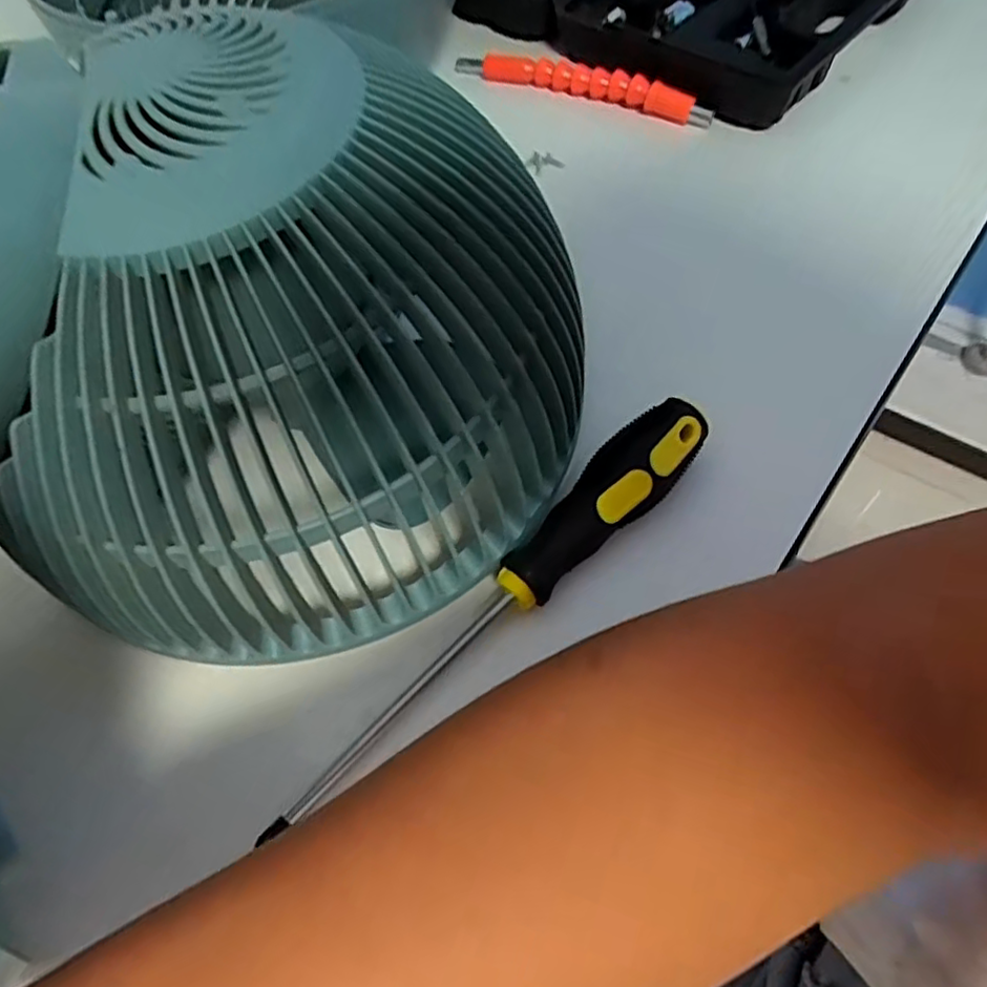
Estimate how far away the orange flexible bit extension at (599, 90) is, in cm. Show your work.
Edge pixels: (457, 59), (713, 116)
True size across the view ≈ 16.1 cm
Size in pixels = √((713 - 457)² + (116 - 59)²) = 262 px
Focal length ≈ 680 px
Depth = focal length × true size / size in pixels = 680 × 16.1 / 262 = 41.8 cm
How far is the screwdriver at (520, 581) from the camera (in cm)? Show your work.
Edge pixels: (257, 846), (697, 409)
True size across the view ≈ 23.0 cm
Size in pixels = √((697 - 257)² + (846 - 409)²) = 620 px
Depth = focal length × true size / size in pixels = 680 × 23.0 / 620 = 25.2 cm
